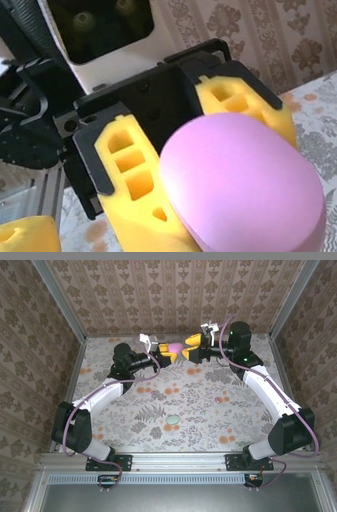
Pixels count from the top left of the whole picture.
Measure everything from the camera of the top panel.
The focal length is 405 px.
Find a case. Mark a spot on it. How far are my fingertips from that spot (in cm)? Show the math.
Where the fingertips would meet: at (206, 232), depth ≈ 9.3 cm
Case: at (245, 193), depth ≈ 11.7 cm
Forward = object depth - fingertip depth = 11.7 - 9.3 = 2.4 cm
Right of the fingertips ≈ 1.2 cm
Down from the fingertips ≈ -0.2 cm
Straight-line distance = √(forward² + right² + down²) = √(2.4² + 1.2² + (-0.2)²) = 2.7 cm
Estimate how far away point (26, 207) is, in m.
0.757
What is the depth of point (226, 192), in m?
0.118
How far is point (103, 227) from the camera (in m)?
0.644
